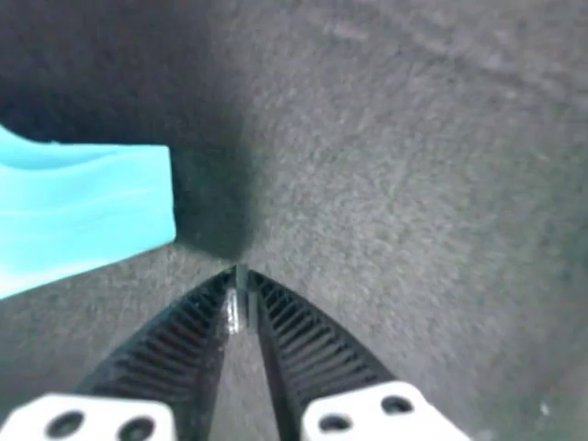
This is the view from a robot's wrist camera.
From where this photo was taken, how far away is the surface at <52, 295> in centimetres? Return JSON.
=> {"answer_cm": 16.5}
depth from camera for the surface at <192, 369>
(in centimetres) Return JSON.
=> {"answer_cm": 8.7}
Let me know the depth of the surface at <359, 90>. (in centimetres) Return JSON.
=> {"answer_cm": 14.6}
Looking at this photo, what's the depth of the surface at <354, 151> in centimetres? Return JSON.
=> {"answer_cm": 15.2}
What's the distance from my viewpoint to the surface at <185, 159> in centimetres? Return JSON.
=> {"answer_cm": 15.1}
